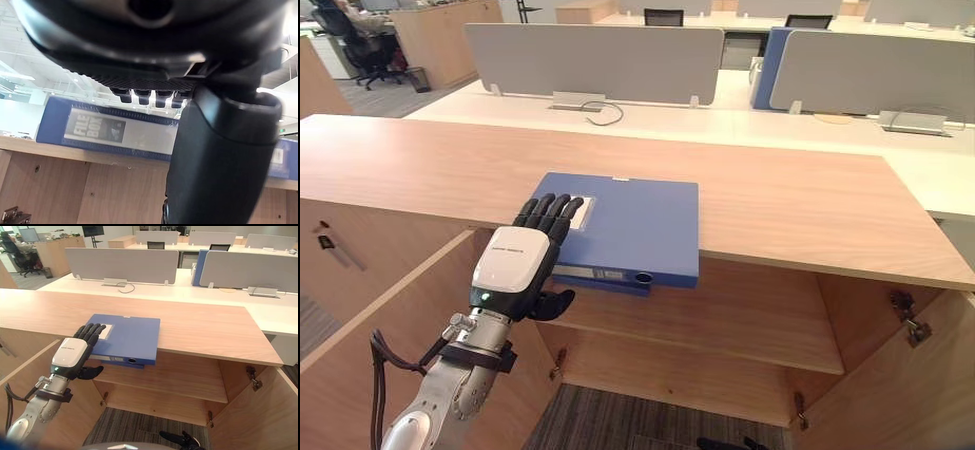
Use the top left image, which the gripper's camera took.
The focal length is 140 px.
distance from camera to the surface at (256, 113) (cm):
4.2
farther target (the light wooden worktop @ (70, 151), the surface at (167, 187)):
light wooden worktop @ (70, 151)
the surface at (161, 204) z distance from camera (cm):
38.4
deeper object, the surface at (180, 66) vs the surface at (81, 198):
surface at (81, 198)
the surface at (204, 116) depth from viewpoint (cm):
5.0
